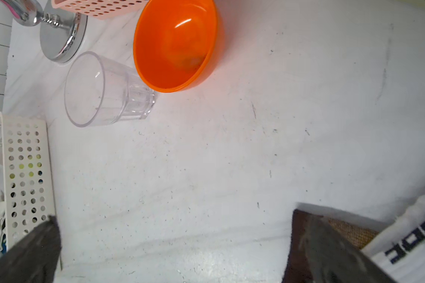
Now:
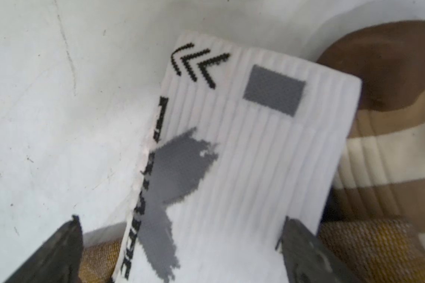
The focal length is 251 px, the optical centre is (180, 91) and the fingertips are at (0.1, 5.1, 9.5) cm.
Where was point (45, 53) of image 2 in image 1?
[361, 63]
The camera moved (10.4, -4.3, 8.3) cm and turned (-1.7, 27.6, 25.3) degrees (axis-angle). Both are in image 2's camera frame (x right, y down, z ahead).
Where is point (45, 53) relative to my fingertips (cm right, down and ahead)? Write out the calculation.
Match in image 1: (361, 63)
Lens distortion: small
With the camera's turn undone = (361, 63) rotated by (1.7, -27.6, -25.3) degrees = (195, 22)
Shift in x = 195 - 45 = 150 px
Pixels from centre = 195 - 180 = 15 px
Depth = (focal length * move right - pixels from centre * move ahead) / shift = (251 * 10.4 - 15 * 8.3) / 150 = (2610.4 - 124.5) / 150 = 2485.9 / 150 = 16.6 cm
Right of the camera = (x - centre x) * depth / focal length = (45 - 180) * 16.6 / 251 = -8.9 cm
Down from the camera = (y - centre y) * depth / focal length = (53 - 91) * 16.6 / 251 = -2.5 cm
Offset = (right, down, depth) - fingertips = (-8.9, -2.5, 16.6) - (0.1, 5.1, 9.5) = (-9.0, -7.6, 7.1) cm
Would closing now pinch that exact spot? no
